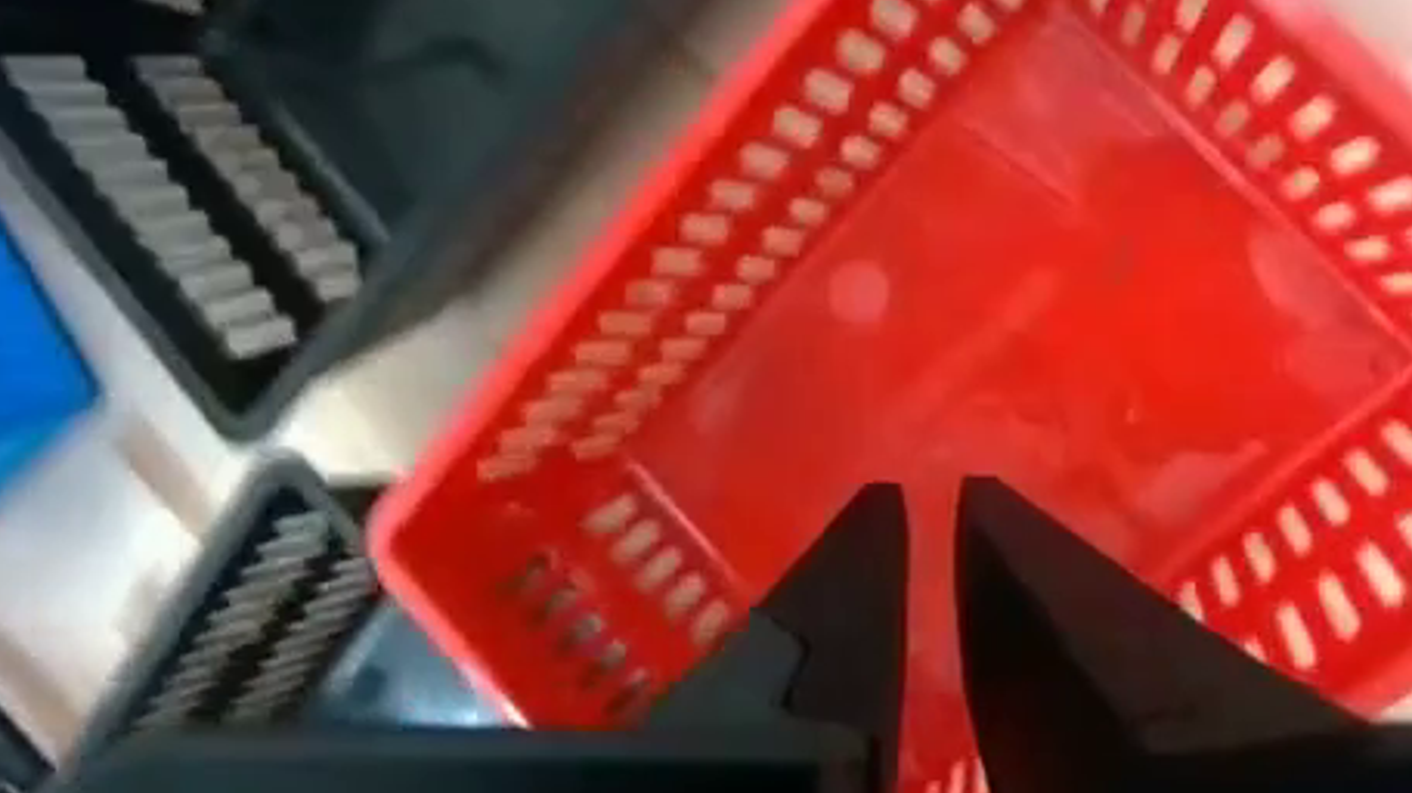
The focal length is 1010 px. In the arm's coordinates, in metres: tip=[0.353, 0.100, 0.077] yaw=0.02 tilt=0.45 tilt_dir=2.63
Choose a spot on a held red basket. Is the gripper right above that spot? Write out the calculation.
Held red basket: at (1076, 379)
Where the gripper would land: (1057, 395)
Gap right in the image: about 0.003 m
Gap up in the image: about 0.003 m
Image right, in the arm's axes = (cos(yaw), sin(yaw)) = (cos(0.02), sin(0.02)) = (1.000, 0.020)
Image up, in the arm's axes = (-sin(yaw), cos(yaw)) = (-0.020, 1.000)
Move = gap right * image right + gap up * image up = 0.003 * (1.000, 0.020) + 0.003 * (-0.020, 1.000) = (0.003, 0.003) m
Target = tip + move = (0.353, 0.100) + (0.003, 0.003) = (0.356, 0.103) m
Distance to move = sqrt(0.003^2 + 0.003^2) = 0.004 m
Lined up (within 0.02 m)? 0.004 < 0.02, so yes
